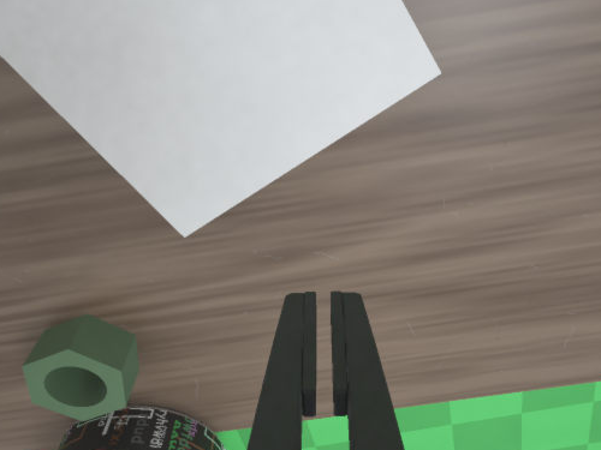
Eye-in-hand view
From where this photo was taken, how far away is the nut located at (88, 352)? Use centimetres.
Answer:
19.9 cm
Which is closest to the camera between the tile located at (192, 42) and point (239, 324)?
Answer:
the tile located at (192, 42)
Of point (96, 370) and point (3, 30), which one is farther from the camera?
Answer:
point (96, 370)
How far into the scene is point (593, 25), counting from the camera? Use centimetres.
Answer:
14.8 cm
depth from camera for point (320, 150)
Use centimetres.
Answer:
16.5 cm
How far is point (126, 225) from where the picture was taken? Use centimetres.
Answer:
18.8 cm
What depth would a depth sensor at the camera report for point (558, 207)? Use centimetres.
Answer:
18.4 cm
